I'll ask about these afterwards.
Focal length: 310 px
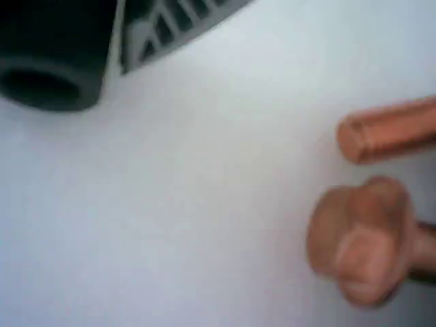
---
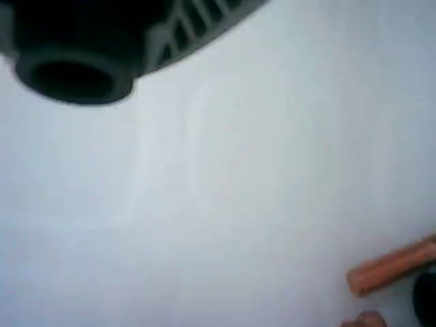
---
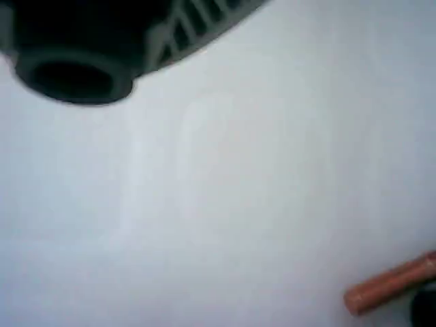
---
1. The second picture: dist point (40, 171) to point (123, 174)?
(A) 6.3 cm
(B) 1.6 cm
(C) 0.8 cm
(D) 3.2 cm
A
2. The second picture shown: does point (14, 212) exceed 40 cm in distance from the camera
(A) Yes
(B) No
B
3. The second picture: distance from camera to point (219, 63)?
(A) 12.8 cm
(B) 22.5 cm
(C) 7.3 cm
B
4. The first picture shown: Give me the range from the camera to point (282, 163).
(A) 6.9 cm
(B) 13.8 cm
B
